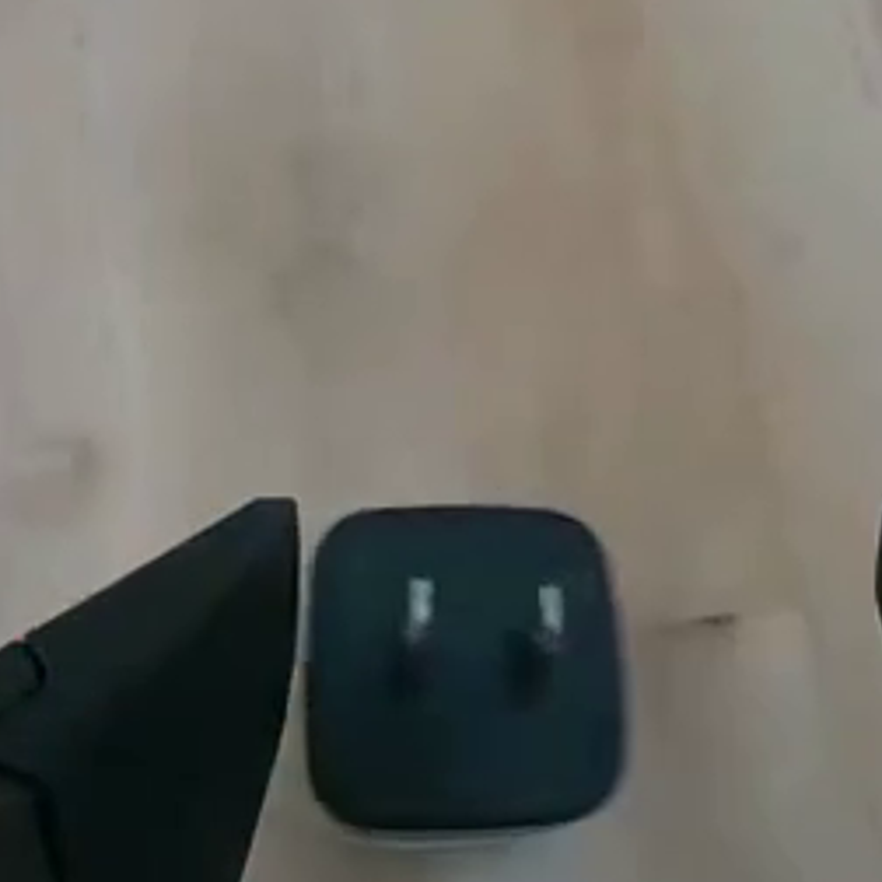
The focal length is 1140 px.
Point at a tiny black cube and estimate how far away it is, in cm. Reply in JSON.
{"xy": [456, 712], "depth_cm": 10.9}
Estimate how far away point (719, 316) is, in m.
0.18
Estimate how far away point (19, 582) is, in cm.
14.8
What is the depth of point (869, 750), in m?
0.15
